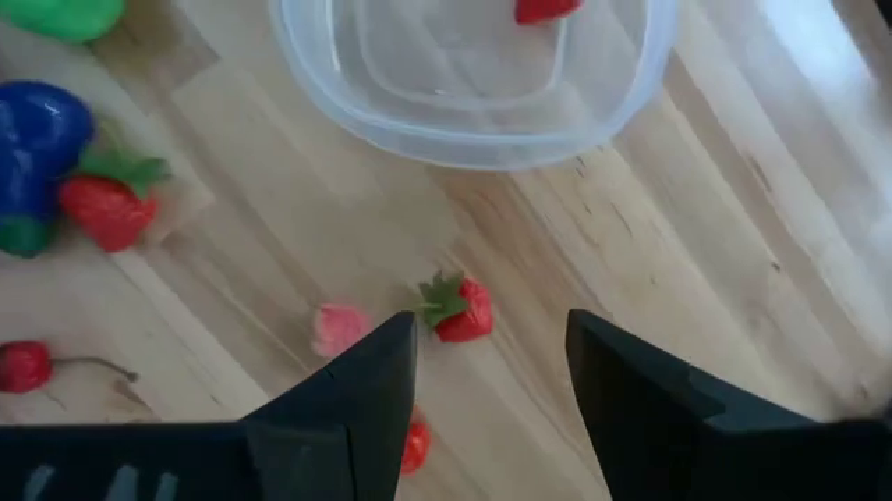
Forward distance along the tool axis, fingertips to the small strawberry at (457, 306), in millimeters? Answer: 90 mm
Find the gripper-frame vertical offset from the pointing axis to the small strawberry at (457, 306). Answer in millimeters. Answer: 40 mm down
